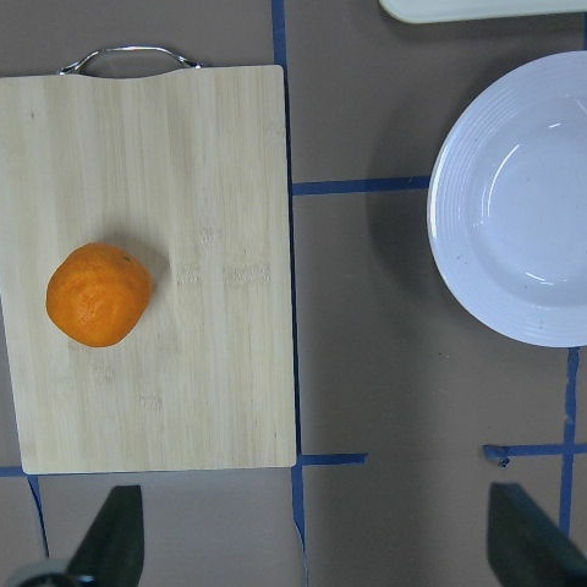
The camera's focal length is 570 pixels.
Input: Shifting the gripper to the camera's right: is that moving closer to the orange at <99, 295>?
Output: no
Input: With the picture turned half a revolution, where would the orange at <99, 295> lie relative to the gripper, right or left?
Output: right
